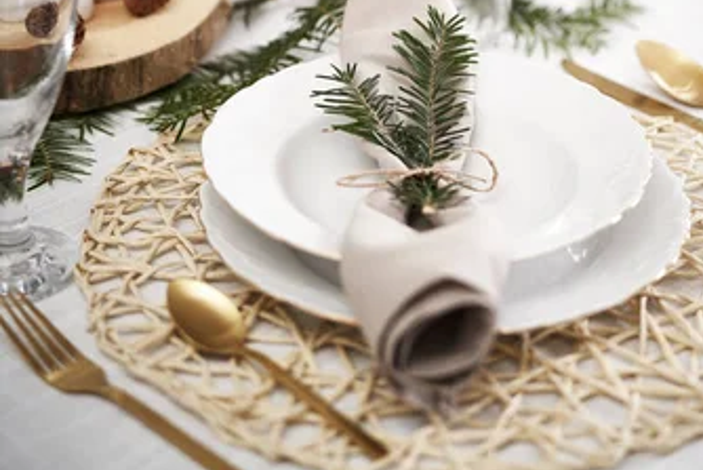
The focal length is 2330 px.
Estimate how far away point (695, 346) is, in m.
1.24
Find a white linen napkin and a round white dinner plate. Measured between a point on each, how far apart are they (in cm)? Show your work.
White linen napkin: pixel (403, 260), depth ≈ 118.0 cm
Round white dinner plate: pixel (525, 285), depth ≈ 125.5 cm
Gap across the image ≈ 7.0 cm
Depth gap = 125.5 − 118.0 = 7.5 cm
Distance = √(gap across the image² + depth gap²) = √(7.0² + 7.5²) = 10.3 cm
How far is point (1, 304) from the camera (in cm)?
127.1
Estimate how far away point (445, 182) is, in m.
1.30
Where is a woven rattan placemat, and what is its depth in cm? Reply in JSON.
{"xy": [520, 386], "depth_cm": 120.8}
